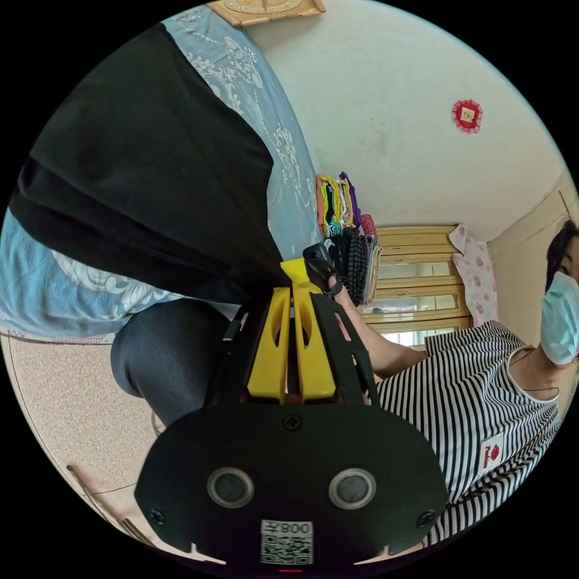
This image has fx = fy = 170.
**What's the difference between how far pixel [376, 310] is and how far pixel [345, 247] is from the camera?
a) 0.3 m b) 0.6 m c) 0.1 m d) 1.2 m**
d

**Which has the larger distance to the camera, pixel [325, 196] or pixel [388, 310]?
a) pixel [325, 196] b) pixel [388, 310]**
b

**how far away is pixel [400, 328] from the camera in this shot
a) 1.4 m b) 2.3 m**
b

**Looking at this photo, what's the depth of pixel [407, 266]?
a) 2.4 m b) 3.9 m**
a

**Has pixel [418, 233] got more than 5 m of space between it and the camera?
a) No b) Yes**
a

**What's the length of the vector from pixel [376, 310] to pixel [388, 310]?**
0.2 m.

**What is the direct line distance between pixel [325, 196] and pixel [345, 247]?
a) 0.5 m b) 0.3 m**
a

